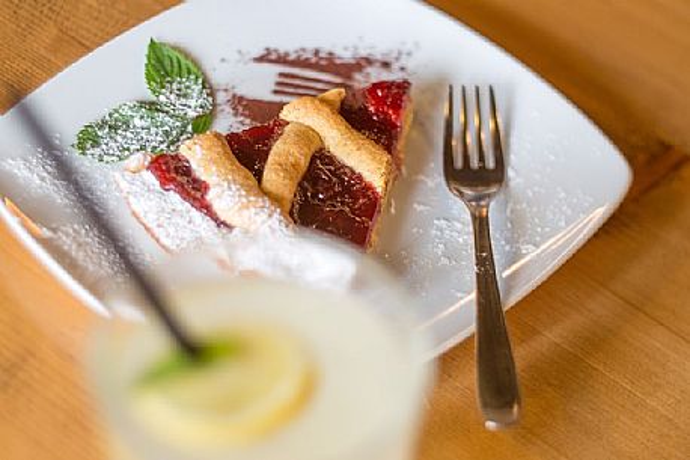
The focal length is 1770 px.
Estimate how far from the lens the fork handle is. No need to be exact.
I'd say 68 cm.

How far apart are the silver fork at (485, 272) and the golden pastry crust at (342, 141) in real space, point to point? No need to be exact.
Roughly 10 cm.

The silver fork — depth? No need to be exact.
Roughly 71 cm.

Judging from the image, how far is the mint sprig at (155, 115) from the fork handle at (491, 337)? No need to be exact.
Somewhere around 20 cm.

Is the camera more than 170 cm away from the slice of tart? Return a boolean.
false

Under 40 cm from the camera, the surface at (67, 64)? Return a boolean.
false

